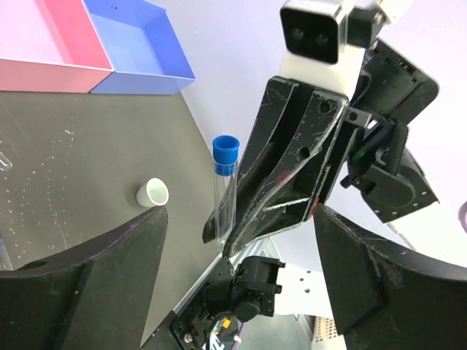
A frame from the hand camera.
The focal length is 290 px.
Suppose you skip the blue-capped tube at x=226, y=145 except when it is farther from the camera than the white round cup. Do you skip the blue-capped tube?
=> Yes.
If x-coordinates increased from the right edge toward the left edge, would the blue-capped tube have a higher x-coordinate than the white round cup?
=> No.
Suppose you list the objects from nearest to farthest relative to the camera. Is the white round cup listed earlier than the blue-capped tube?
=> No.
To push the white round cup off the nearer of the photo's left and right edges, which side of it do I poke, left or right?
=> Right.
